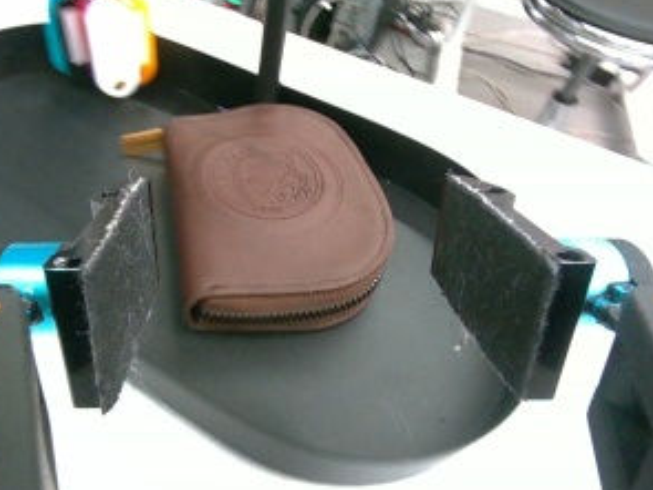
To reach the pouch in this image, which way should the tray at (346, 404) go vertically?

up

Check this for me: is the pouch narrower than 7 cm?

no

